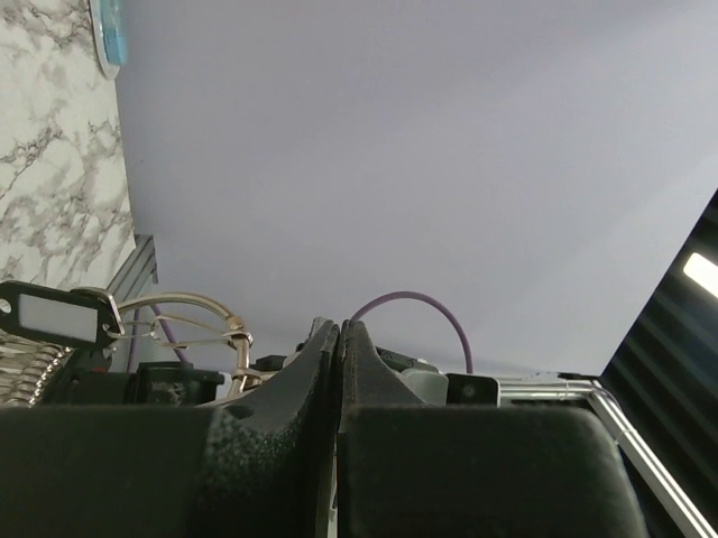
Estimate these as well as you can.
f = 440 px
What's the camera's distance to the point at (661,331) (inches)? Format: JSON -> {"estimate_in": 80.6}
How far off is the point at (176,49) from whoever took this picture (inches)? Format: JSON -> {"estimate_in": 22.1}
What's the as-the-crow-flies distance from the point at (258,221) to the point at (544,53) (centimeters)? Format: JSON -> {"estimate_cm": 48.0}
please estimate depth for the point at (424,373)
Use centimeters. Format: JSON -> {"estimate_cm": 27.7}
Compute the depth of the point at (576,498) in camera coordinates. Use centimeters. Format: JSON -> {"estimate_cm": 3.0}
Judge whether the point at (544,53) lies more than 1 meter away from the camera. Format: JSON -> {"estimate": false}
